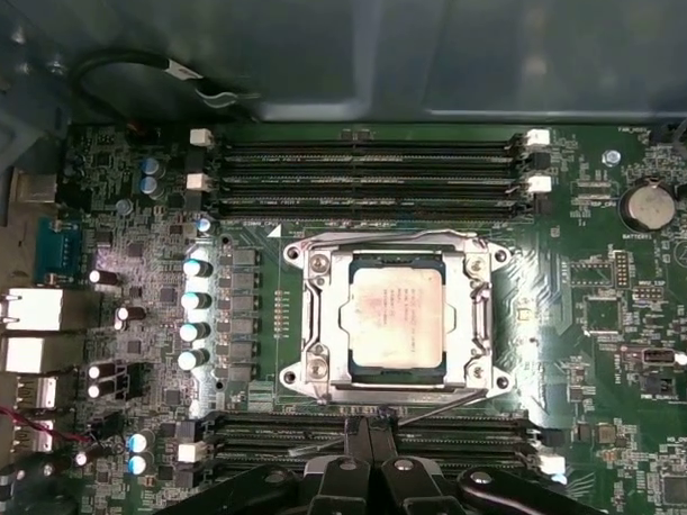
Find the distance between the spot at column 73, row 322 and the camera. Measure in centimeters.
Estimated at 18.8 cm.
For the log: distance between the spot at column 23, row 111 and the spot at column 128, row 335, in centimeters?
Around 10.2 cm.
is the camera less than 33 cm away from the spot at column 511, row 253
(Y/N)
Y
